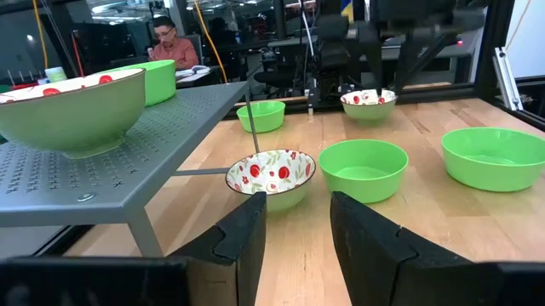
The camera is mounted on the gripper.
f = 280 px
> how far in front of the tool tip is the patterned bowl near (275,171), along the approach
29.7 cm.
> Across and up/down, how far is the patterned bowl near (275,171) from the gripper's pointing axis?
1.0 cm left, then 11.2 cm down.
